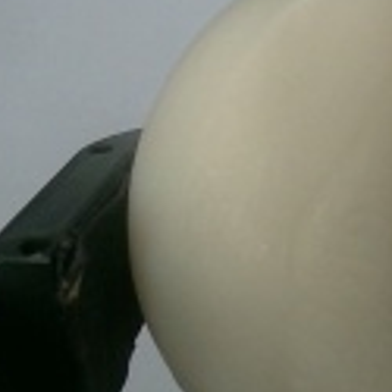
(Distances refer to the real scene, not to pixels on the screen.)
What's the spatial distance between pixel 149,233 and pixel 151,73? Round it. 0.17 m.
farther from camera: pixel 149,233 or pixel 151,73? Pixel 151,73.
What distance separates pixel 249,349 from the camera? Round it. 0.06 m.
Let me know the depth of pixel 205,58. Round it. 0.07 m.
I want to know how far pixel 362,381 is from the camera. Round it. 0.06 m.
